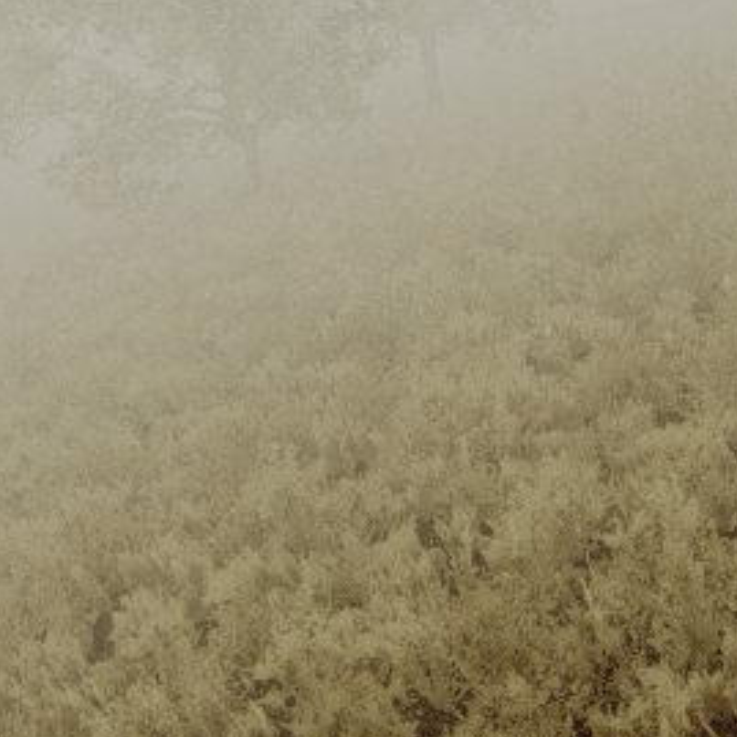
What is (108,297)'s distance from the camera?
1368cm

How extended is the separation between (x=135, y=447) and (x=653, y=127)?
34.1 feet

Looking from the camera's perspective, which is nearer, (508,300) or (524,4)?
(508,300)

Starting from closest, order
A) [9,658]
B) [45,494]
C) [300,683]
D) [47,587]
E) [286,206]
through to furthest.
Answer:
[300,683]
[9,658]
[47,587]
[45,494]
[286,206]

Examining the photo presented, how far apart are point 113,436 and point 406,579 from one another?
3836mm

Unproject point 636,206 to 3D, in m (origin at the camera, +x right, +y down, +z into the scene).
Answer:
(3.05, -1.83, 9.51)

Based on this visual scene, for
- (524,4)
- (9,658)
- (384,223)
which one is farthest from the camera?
(524,4)

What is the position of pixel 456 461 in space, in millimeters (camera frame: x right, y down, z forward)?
(681, 678, 6491)

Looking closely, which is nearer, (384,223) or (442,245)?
(442,245)

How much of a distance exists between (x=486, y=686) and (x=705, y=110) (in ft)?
43.7

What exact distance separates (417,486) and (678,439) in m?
1.84

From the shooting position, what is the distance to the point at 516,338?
753 cm

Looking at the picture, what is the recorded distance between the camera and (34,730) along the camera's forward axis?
5.04 meters

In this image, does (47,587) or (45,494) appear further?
(45,494)

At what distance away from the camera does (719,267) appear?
798cm

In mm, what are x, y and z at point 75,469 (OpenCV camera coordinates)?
(-2500, 864, 8051)

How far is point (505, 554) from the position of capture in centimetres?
482

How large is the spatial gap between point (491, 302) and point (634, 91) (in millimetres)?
10854

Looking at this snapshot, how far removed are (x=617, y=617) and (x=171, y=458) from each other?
14.8 ft

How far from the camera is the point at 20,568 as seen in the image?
20.3 ft

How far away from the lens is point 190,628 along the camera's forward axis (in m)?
5.50

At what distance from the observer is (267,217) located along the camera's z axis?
15.4 meters

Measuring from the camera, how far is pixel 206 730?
15.3 ft
